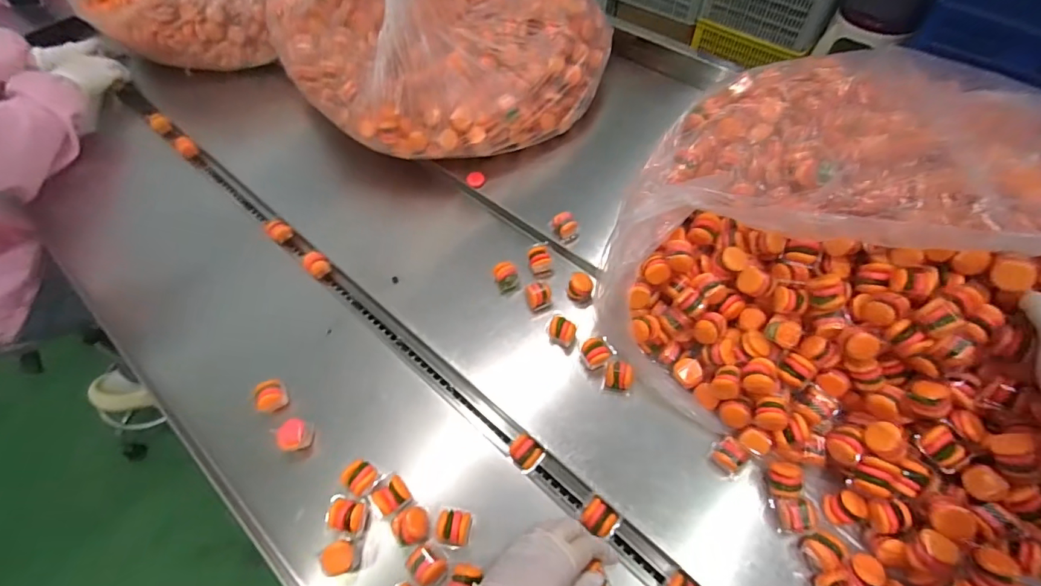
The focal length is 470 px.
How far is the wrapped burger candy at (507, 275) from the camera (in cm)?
65.1
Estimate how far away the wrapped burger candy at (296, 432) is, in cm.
53.0
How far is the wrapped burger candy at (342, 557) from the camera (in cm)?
46.1
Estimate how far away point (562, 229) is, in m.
0.658
